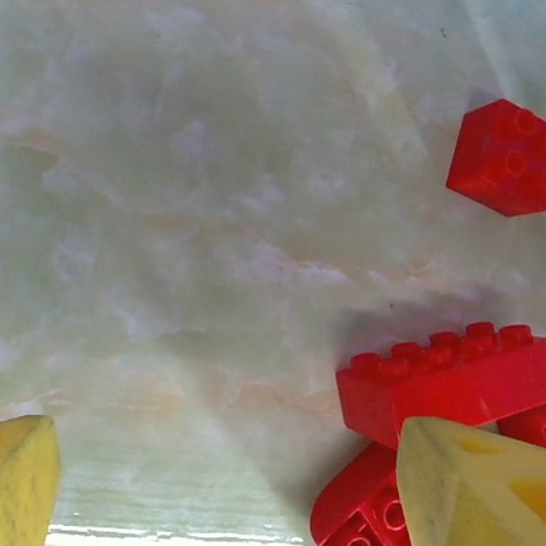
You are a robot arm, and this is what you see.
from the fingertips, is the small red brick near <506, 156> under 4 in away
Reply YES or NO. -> NO
